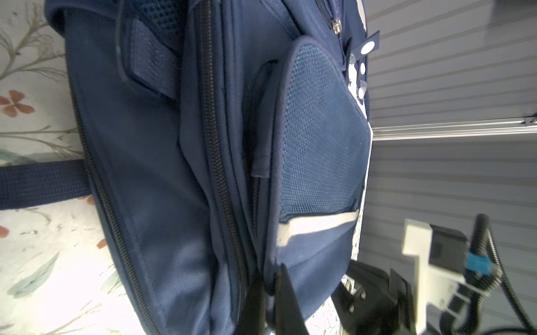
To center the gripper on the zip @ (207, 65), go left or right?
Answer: Left, I think.
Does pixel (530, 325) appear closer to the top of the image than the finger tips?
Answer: No.
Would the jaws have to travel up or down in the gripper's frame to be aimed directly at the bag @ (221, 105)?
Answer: Go up.
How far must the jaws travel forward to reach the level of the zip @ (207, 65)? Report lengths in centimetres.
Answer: That'd be 3.0 cm.
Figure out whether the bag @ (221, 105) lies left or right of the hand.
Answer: From what I can see, left.
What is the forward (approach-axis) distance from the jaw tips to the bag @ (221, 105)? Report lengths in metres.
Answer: 0.027 m ahead.
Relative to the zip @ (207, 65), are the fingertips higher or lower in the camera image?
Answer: In the camera image, the fingertips appear lower than the zip @ (207, 65).
